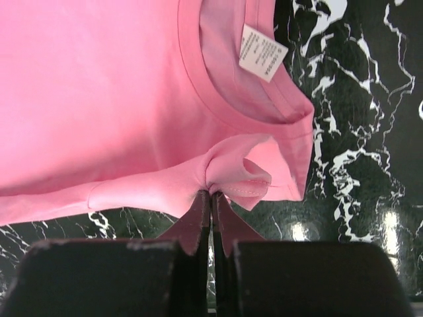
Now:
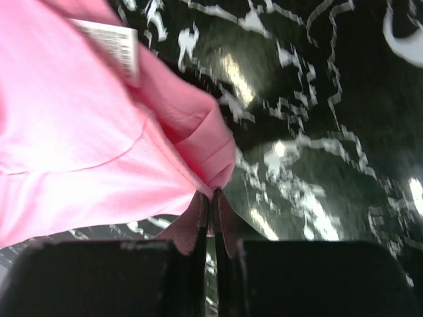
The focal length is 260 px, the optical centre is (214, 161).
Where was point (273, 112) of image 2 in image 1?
[353, 132]
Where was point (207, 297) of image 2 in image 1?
hidden
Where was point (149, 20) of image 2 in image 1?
[309, 64]
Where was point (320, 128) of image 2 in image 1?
[374, 146]
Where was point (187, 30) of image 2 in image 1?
[328, 77]
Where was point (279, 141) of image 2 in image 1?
[348, 150]
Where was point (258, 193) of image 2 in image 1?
[317, 182]
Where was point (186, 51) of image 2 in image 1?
[322, 87]
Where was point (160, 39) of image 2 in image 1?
[309, 76]
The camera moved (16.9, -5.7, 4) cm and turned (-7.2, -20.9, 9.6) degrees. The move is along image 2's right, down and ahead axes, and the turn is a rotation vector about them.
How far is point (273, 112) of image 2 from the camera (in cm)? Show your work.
Match in image 1: (353, 132)
Lens distortion: small
With the camera's turn undone = (353, 132) rotated by (7.2, 20.9, -9.6) degrees = (508, 40)
Shift in x = 508 - 273 = 235 px
Pixels from centre = 508 - 214 = 294 px
Depth = (focal length × move right - pixels from centre × move ahead) / shift = (260 × 16.9 - 294 × 4) / 235 = (4394 - 1176) / 235 = 3218 / 235 = 13.7 cm
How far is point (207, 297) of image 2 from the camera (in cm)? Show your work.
Match in image 1: hidden, so can't triangulate
Depth ≈ 31.3 cm
